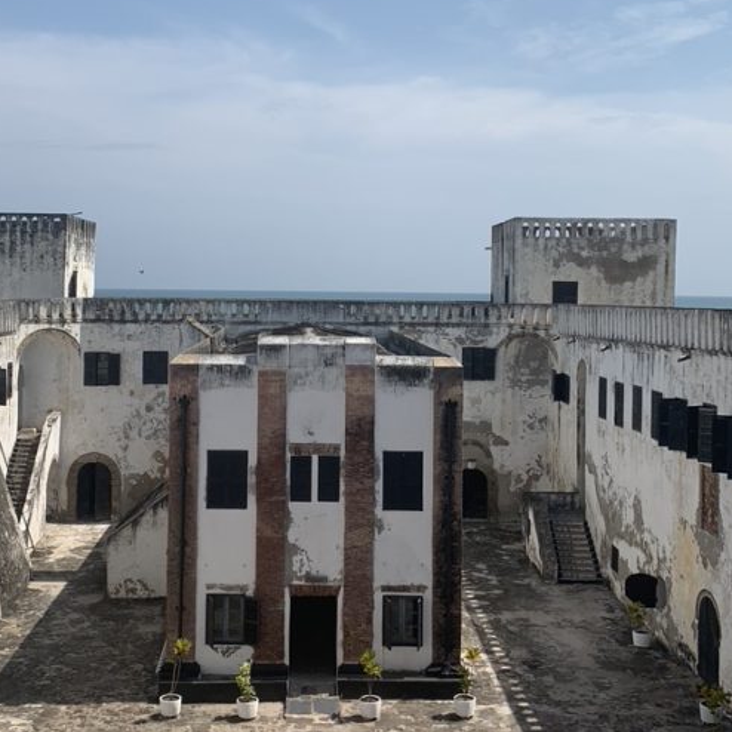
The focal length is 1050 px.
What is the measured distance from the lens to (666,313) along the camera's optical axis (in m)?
25.6

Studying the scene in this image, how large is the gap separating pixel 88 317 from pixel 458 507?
19.0m

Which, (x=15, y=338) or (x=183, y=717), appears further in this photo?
(x=15, y=338)

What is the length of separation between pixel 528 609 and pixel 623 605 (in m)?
2.55

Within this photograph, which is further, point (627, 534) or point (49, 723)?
point (627, 534)

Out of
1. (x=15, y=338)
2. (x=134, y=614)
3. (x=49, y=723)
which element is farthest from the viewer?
(x=15, y=338)

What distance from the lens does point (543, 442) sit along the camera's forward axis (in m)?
38.0

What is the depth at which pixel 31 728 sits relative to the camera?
758 inches

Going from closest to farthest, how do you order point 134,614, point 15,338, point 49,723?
point 49,723 < point 134,614 < point 15,338

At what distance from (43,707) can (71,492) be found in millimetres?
16807

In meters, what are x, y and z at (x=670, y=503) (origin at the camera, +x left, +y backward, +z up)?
(-6.98, -24.76, -3.13)

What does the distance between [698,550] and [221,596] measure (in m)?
10.1

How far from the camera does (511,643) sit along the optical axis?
25018 millimetres

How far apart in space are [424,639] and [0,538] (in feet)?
39.7

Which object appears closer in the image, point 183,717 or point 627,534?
point 183,717

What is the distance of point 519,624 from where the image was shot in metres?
26.5

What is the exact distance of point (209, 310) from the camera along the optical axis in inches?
1439

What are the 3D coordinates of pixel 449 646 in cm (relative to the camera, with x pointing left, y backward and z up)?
(-168, -2178, -570)

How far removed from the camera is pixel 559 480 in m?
35.8

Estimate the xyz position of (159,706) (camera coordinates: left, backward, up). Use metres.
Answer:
(4.00, -20.34, -6.56)

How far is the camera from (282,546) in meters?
21.6

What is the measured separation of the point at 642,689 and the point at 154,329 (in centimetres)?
2076

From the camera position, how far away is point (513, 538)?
35.5 metres
